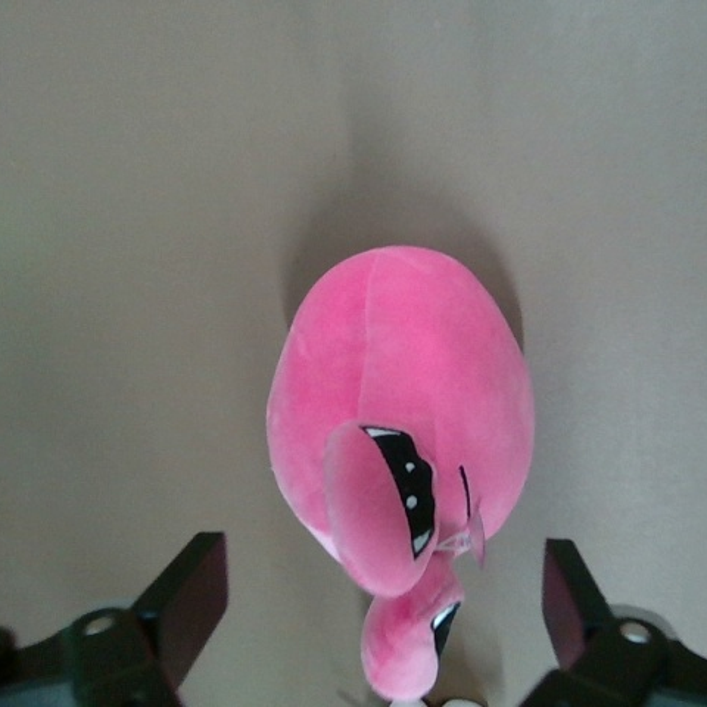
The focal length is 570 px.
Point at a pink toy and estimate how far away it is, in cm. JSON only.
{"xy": [402, 408], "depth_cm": 22.1}
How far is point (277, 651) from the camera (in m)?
0.511
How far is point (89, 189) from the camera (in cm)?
37.0
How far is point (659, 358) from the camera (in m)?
0.331
